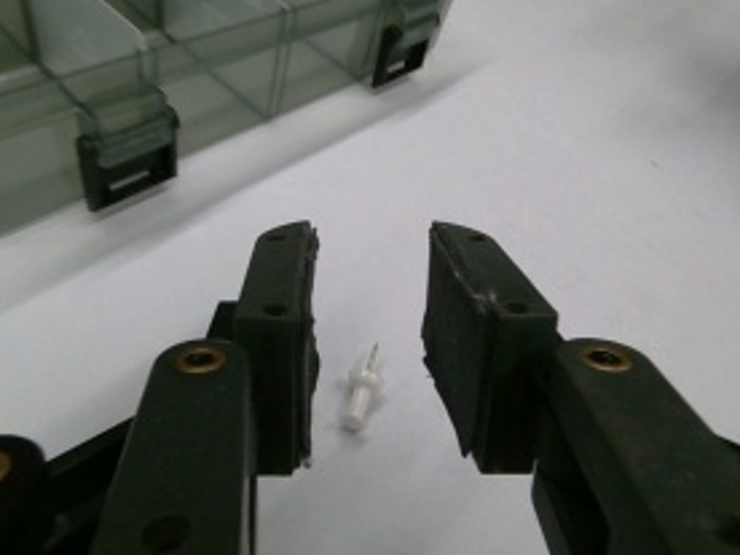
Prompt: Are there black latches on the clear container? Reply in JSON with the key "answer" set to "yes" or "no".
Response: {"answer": "yes"}

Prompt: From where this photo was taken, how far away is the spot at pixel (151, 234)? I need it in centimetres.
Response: 15.8 cm

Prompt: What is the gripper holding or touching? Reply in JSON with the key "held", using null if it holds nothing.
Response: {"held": null}

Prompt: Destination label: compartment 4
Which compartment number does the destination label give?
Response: The label gives compartment 4.

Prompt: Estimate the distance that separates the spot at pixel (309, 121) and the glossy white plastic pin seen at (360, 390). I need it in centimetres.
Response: 10.6 cm

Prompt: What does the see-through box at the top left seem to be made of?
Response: Clear plastic

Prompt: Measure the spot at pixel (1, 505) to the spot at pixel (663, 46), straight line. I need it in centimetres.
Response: 36.3 cm

